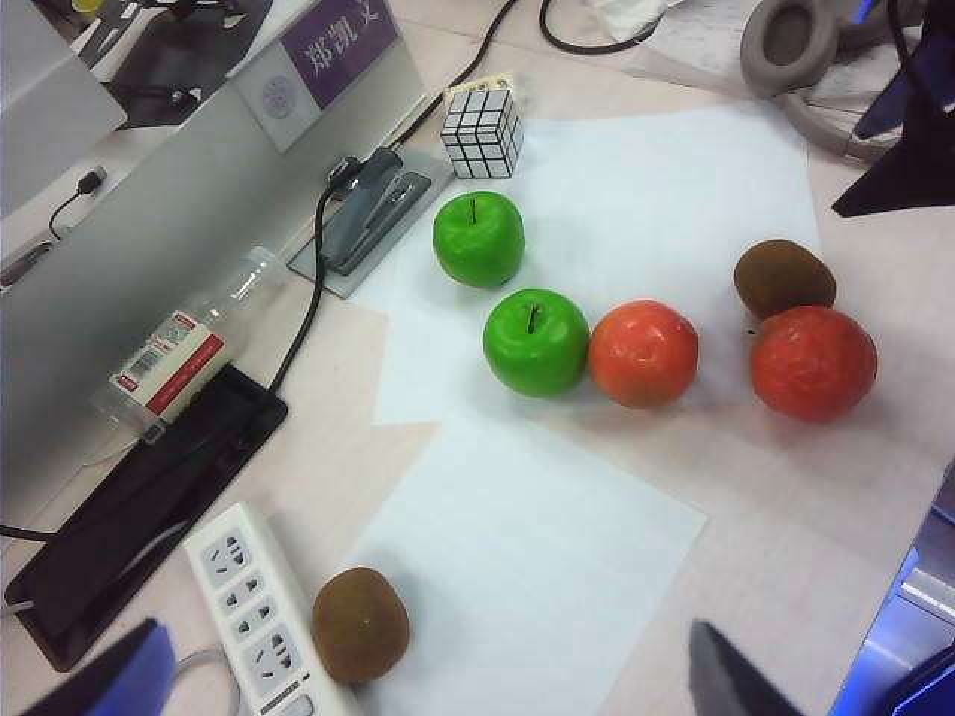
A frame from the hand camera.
### If the picture were mirrored vertically, on which side of the orange @ (645, 354) would the power strip show up, left or right?
1: left
2: right
1

### In a 180-degree rotated copy of this photo, is the gripper to the left of the power strip?
1: no
2: yes
2

### Which way should the camera turn, left or right, for the orange @ (645, 354) to leave the frame before whatever is at the centre of the current view does?
1: right
2: left
2

